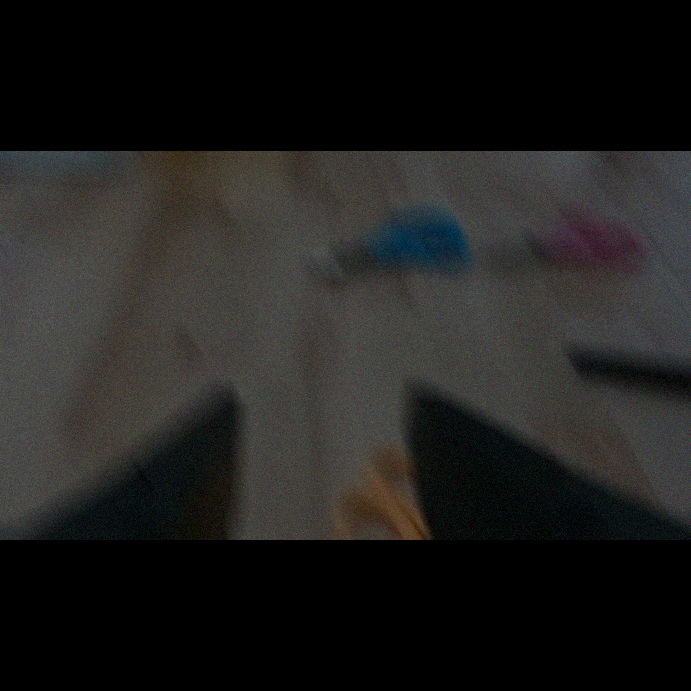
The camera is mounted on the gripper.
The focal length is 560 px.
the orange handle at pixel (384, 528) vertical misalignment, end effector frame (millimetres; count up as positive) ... -101
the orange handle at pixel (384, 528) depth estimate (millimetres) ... 223
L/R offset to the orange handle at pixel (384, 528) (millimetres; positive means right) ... +33
